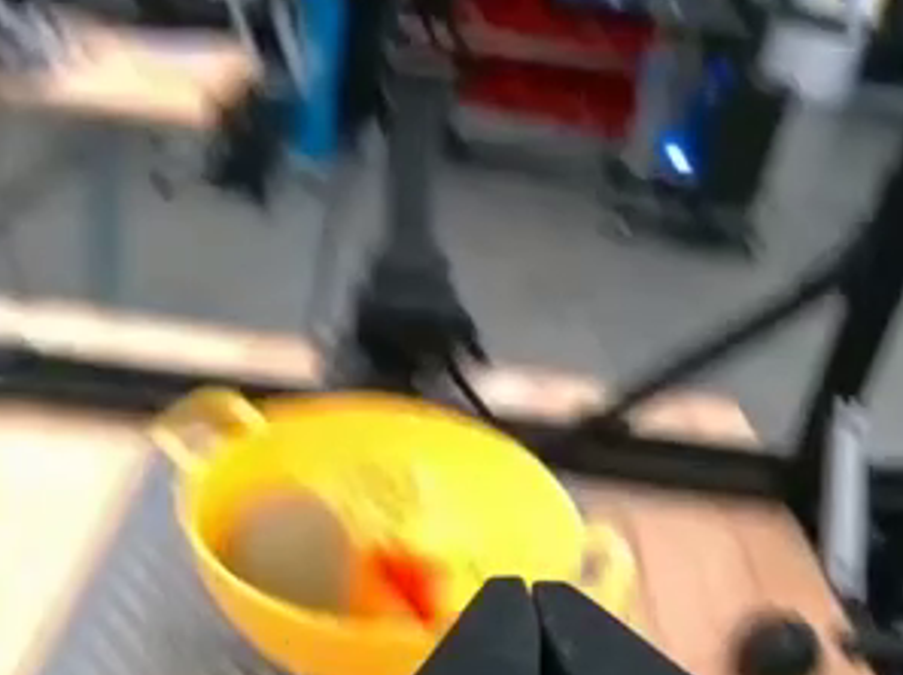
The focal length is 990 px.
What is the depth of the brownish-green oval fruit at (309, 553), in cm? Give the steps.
True size ≈ 5.0 cm
Edge pixels: (237, 517), (351, 574)
Size in pixels = √((351 - 237)² + (574 - 517)²) = 127 px
Depth = focal length · true size / size in pixels = 990 · 5.0 / 127 = 39.0 cm
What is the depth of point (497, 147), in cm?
453.3
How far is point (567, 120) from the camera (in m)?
4.466
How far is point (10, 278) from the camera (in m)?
2.890
